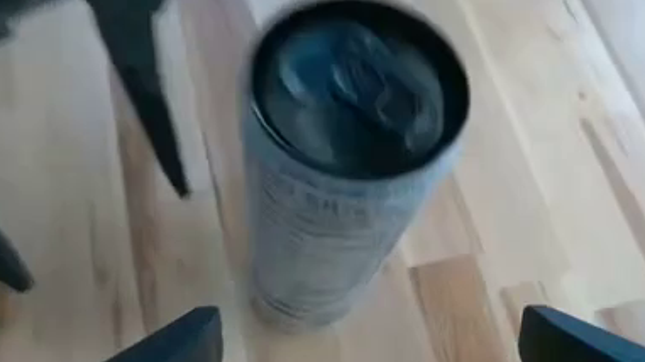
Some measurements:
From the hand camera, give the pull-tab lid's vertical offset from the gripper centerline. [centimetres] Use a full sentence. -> For the arm to point straight at the pull-tab lid, its up/down shift in the gripper's own frame is 4.3 cm up.
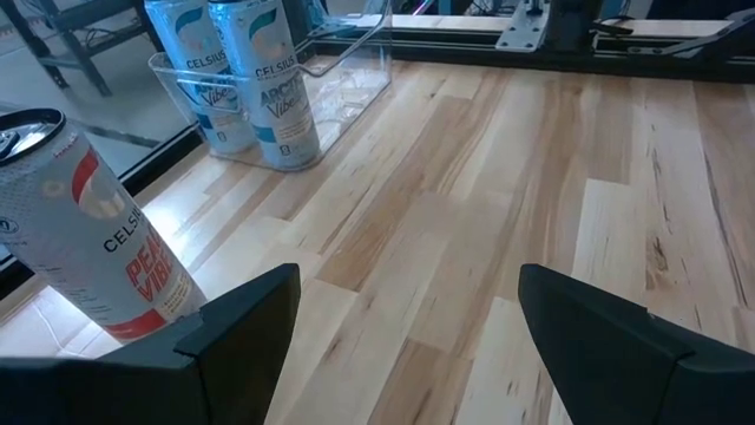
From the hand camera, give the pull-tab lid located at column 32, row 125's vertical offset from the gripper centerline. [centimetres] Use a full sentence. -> For the arm to point straight at the pull-tab lid located at column 32, row 125, its up/down shift in the gripper's own frame is 3.4 cm up.
